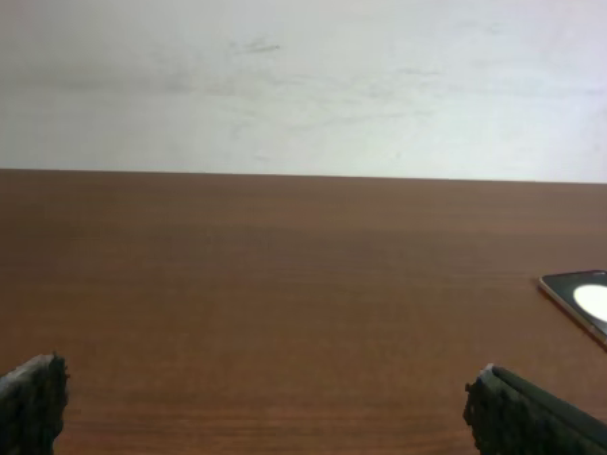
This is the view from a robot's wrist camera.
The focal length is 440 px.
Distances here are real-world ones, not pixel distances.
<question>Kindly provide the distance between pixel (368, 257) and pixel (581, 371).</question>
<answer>~0.197 m</answer>
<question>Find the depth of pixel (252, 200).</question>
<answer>About 0.550 m.</answer>
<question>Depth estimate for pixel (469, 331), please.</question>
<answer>It's 0.361 m away.</answer>
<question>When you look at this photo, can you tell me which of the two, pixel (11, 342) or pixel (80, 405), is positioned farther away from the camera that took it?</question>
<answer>I'd go with pixel (11, 342).</answer>
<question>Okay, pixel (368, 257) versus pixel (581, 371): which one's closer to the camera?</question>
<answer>It looks like pixel (581, 371) is nearer.</answer>
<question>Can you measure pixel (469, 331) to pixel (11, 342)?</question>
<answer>About 0.362 m.</answer>
